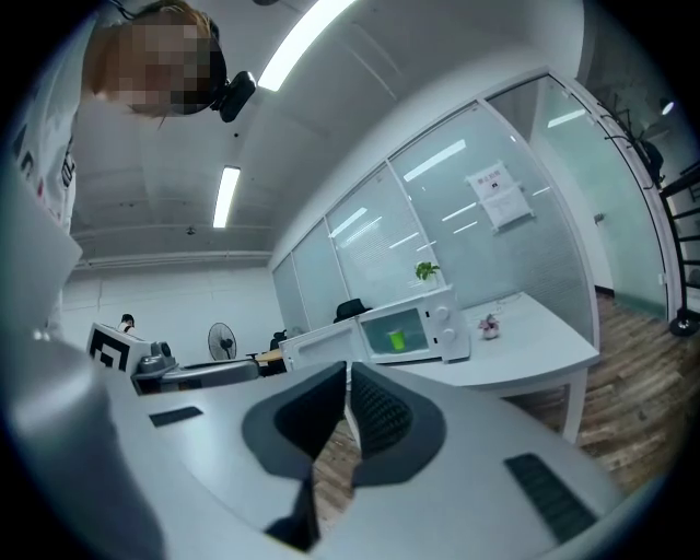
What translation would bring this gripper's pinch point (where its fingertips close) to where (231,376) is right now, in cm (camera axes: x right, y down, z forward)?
(-11.7, 4.6, 2.5)

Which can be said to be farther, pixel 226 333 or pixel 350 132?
pixel 226 333

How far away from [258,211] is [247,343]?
109.41 inches

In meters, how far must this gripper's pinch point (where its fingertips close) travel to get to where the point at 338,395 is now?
0.03

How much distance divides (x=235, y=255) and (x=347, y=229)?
2604mm

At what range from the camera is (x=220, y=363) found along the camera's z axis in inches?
5.95

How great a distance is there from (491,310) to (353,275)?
55.35 inches

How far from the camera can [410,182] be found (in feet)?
4.50

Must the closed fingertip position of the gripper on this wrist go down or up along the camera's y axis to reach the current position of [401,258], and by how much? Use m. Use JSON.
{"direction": "up", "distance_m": 0.261}

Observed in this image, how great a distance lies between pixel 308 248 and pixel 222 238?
227.3 cm

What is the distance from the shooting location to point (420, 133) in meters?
1.21

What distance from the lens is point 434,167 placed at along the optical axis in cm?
120.8

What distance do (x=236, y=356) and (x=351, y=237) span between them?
10.062 ft

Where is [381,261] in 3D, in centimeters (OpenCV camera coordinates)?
(29.6, -19.2, 166.7)

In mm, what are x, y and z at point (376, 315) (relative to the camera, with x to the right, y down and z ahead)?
(106, 152, 700)

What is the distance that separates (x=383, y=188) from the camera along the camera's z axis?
61.83 inches

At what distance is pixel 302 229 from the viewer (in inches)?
101.00

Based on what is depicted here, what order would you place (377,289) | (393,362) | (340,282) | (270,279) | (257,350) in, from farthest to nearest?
(270,279), (257,350), (340,282), (377,289), (393,362)

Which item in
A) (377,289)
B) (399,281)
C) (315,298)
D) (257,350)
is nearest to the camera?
(399,281)

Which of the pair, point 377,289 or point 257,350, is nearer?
point 377,289

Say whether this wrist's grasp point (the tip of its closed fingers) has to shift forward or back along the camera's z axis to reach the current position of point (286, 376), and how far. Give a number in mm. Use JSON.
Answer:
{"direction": "back", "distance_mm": 27}

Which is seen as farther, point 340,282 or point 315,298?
point 315,298

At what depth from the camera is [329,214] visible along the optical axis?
213.5 cm

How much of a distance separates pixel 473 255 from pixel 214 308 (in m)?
4.10

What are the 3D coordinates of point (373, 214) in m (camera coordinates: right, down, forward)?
(0.225, -0.704, 1.680)

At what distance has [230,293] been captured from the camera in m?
2.98

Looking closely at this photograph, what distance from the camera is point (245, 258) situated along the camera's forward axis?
3210 mm
